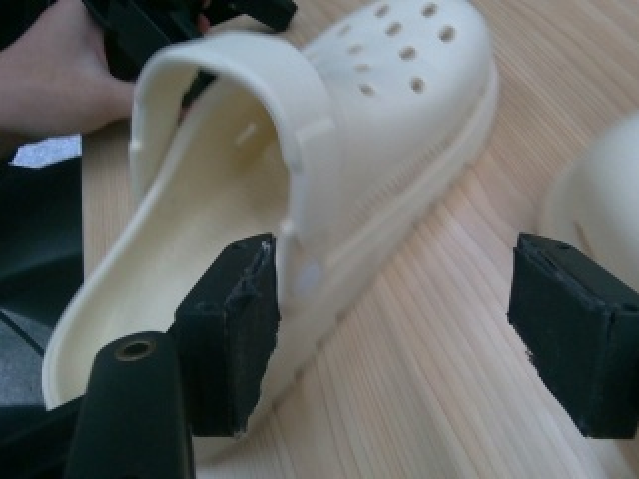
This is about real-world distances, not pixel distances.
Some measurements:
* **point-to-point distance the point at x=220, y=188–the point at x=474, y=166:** 135 mm
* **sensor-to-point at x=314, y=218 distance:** 155 mm
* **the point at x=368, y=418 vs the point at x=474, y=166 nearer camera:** the point at x=368, y=418
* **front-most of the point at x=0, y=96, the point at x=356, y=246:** the point at x=356, y=246
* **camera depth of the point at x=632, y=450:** 153 mm
